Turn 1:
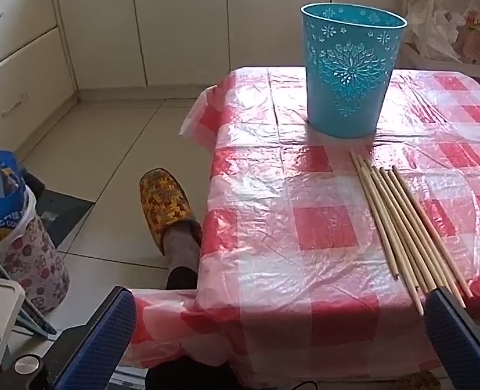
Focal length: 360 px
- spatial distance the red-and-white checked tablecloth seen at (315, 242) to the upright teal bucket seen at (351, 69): 21cm
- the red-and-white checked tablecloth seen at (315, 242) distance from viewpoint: 33cm
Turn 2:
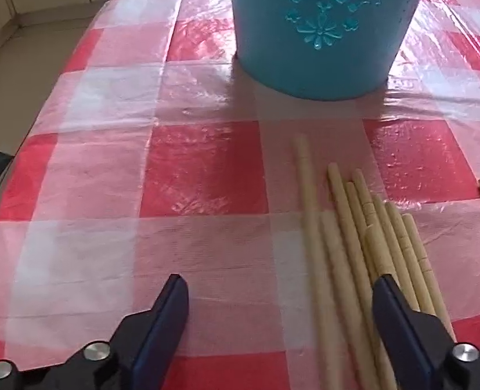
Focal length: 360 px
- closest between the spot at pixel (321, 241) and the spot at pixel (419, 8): the spot at pixel (321, 241)
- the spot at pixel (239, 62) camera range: 22cm
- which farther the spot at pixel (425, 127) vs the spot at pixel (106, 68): the spot at pixel (106, 68)
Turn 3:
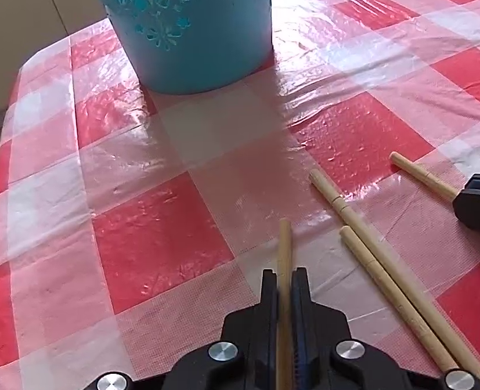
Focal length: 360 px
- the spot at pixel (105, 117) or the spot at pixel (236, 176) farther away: the spot at pixel (105, 117)
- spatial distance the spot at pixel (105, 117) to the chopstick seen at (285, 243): 15cm
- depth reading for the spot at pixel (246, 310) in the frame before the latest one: 13cm
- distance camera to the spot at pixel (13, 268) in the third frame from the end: 64cm
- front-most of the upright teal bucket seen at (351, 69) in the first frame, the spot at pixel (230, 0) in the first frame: the upright teal bucket seen at (351, 69) in the first frame
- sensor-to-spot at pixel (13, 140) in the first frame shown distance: 115cm
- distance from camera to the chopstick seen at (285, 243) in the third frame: 14cm
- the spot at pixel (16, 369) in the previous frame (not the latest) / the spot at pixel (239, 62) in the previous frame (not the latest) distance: 20cm
